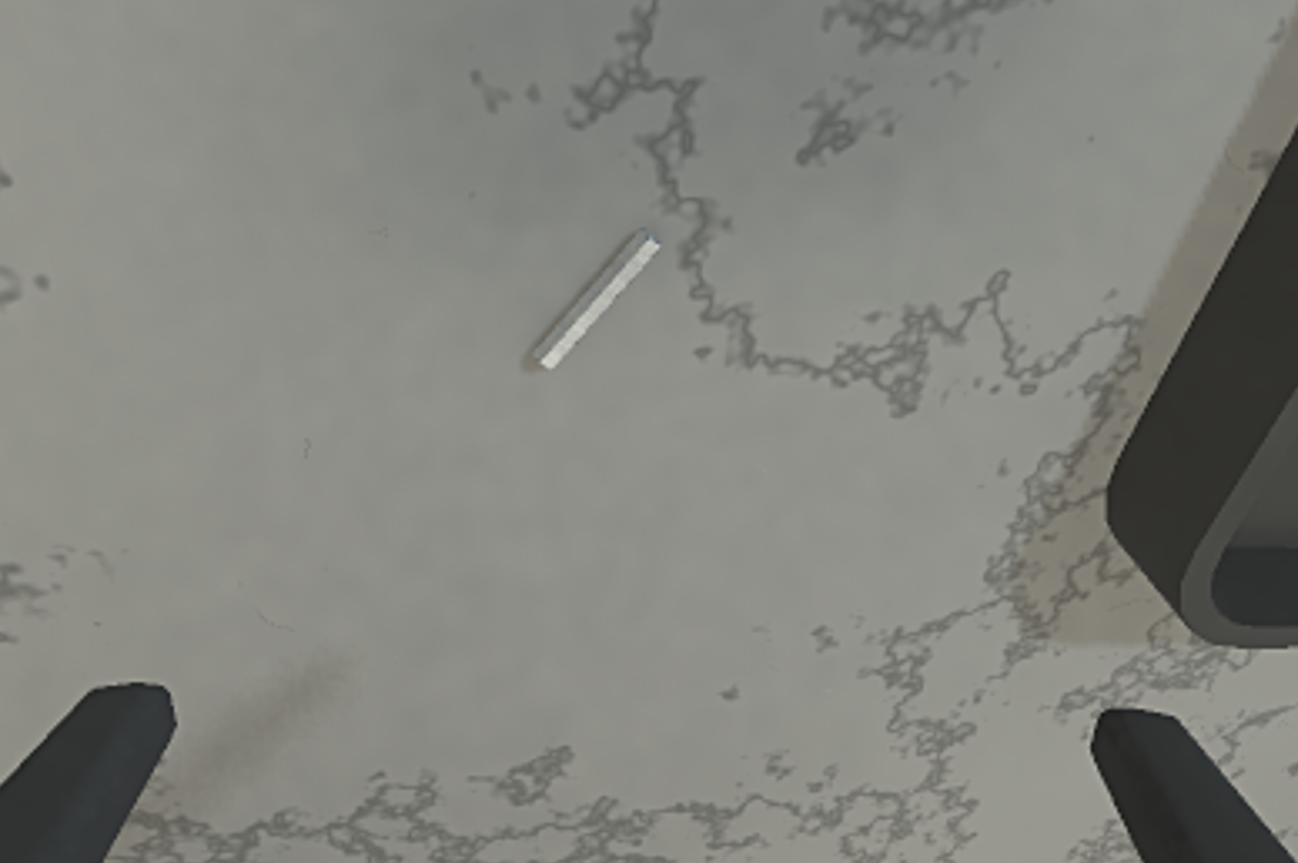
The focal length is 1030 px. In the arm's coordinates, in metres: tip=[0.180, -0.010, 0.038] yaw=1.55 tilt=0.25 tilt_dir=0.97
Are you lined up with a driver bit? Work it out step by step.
Driver bit: at (597, 299)
Going straight down, the gripper lands at: (529, 239)
Gap right in the picture ≈ 0.012 m
Gap up in the picture ≈ -0.011 m
Picture right, in the arm's axes = (cos(yaw), sin(yaw)) = (cos(1.55), sin(1.55)) = (0.021, 1.000)
Picture up, in the arm's axes = (-sin(yaw), cos(yaw)) = (-1.000, 0.021)
Move = gap right · picture right + gap up · picture up = 0.012 · (0.021, 1.000) + (-0.011) · (-1.000, 0.021) = (0.011, 0.012) m
Target = tip + move = (0.180, -0.010) + (0.011, 0.012) = (0.191, 0.002) m
Length of the move = √(0.011² + 0.012²) = 0.016 m
Lined up (within 0.02 m)? 0.016 < 0.02, so yes
